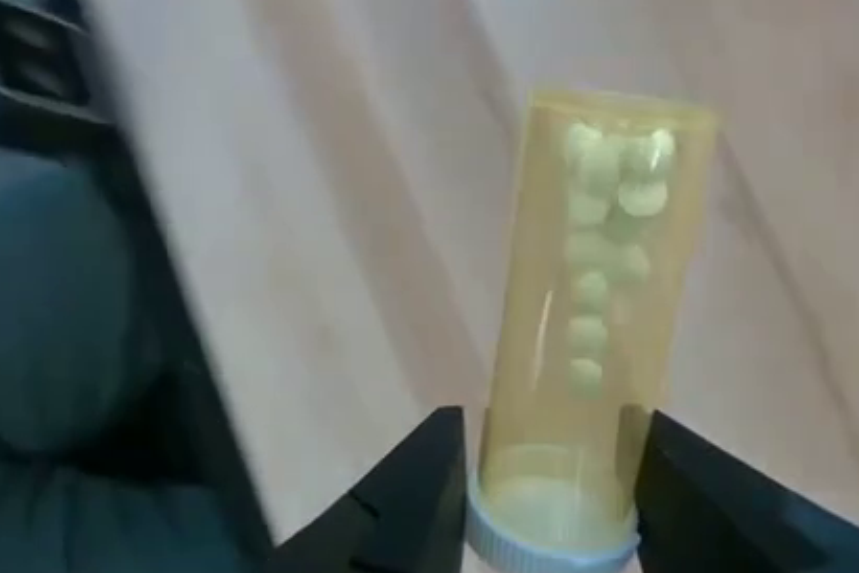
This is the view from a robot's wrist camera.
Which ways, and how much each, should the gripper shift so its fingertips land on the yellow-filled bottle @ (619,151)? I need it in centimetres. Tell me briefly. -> Travel 0.4 cm right, 4.7 cm up and 1.3 cm back.
